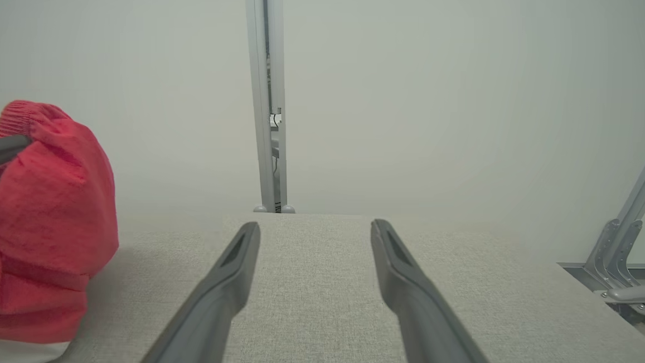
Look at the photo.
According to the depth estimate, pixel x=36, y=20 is 54.5 cm from the camera.
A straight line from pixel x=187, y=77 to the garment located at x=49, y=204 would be 53.1 cm long.
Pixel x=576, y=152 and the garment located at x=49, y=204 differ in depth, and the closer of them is the garment located at x=49, y=204.
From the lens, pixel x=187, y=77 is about 61.1 cm away.
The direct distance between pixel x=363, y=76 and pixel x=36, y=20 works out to 73.2 cm.
